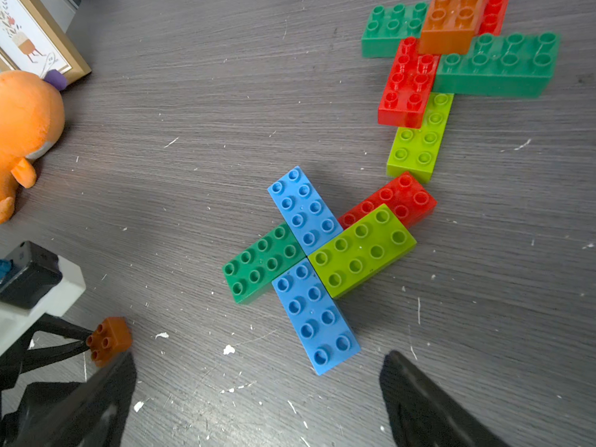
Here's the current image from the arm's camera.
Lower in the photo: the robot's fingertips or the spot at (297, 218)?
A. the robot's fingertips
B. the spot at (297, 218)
A.
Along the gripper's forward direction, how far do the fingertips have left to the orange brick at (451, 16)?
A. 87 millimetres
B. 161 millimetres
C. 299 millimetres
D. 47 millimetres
B.
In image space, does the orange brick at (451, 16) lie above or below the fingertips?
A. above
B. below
A.
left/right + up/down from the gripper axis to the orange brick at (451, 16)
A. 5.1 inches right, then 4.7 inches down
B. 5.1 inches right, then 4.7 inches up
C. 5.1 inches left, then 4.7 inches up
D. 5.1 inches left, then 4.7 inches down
B.
